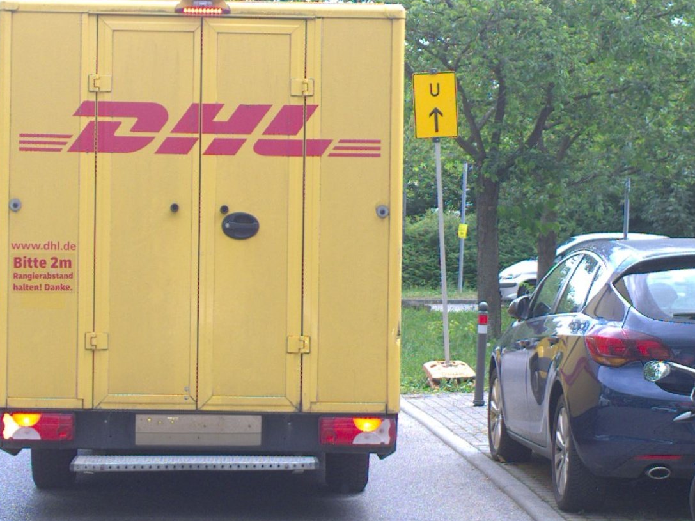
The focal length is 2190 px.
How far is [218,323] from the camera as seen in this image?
35.9 feet

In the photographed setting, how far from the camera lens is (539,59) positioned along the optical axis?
24075 mm

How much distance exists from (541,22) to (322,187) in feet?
40.6

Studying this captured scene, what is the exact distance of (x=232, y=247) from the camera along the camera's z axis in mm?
10940

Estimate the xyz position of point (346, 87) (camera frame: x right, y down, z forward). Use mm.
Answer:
(-5, -860, 10941)

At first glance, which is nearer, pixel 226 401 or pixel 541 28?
pixel 226 401

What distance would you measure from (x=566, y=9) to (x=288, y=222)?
14.2 metres

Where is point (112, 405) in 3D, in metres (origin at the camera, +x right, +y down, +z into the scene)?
(-1.17, 0.72, 10.93)

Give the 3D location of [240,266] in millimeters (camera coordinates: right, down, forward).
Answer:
(-533, 30, 10917)

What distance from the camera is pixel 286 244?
35.9 feet

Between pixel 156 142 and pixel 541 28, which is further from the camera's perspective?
pixel 541 28

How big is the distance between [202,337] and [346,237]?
873mm

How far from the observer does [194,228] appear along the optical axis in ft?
35.7

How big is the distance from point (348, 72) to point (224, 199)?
0.88m

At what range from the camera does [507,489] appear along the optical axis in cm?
1329

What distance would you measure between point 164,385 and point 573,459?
2.46 m

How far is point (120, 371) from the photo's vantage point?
1091 centimetres

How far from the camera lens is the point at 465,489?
13319 millimetres

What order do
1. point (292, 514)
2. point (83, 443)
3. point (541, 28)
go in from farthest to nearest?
point (541, 28) → point (292, 514) → point (83, 443)

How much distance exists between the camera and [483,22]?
22.9m

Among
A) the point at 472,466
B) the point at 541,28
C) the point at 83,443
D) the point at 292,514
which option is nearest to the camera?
the point at 83,443

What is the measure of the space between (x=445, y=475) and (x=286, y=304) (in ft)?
11.1

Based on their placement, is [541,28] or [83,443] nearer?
[83,443]
